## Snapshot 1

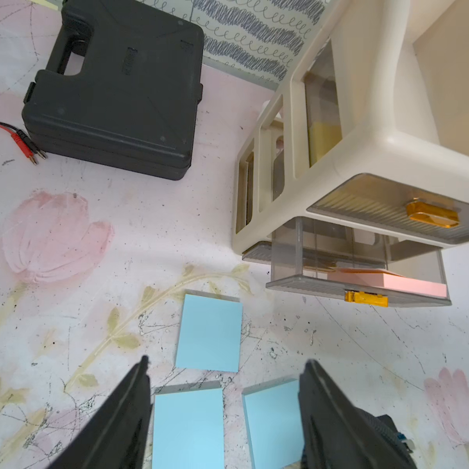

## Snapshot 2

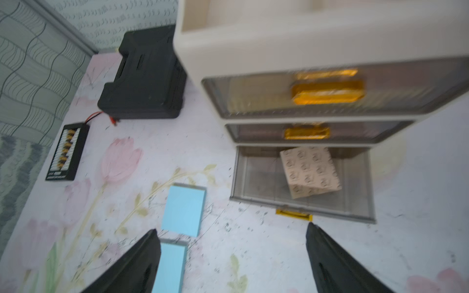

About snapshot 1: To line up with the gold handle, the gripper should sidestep right.
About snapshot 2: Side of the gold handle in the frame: right.
